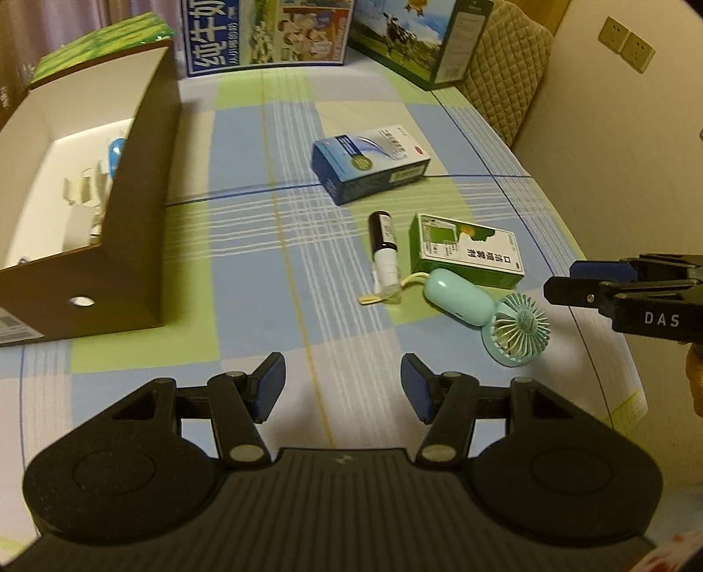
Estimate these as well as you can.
Query: For the log: distance between pixel <175, 150> and pixel <445, 254> (inches)? Reply in plain English.
Result: 13.3 inches
Query: Could you estimate how far pixel <223, 175> is from the camera (inches)? Reply in plain English.
Result: Pixel <223, 175> sits about 13.3 inches away.
Query: Estimate the distance from the camera to pixel <445, 254>. Report lengths in inches. Reply in plain English.
Result: Somewhere near 11.4 inches.
Query: From this vantage point, how far off is pixel <191, 280> (inches)? Reply in plain English.
Result: That's 10.7 inches.
Query: For this image, determine the depth of pixel <325, 535>. Report lengths in inches. Reply in plain English.
Result: 1.6 inches from the camera.
Query: Could you estimate how far pixel <124, 190> is from the camera (inches)? Reply in plain English.
Result: Close to 7.3 inches.
Query: Determine the distance from pixel <340, 18> to pixel <191, 280>. Report lengths in inches. Reply in plain English.
Result: I'd say 18.8 inches.
Query: By what amount is pixel <340, 18> deeper than pixel <175, 150> (inches)? Reply in plain English.
Result: Pixel <340, 18> is 2.8 inches farther back.
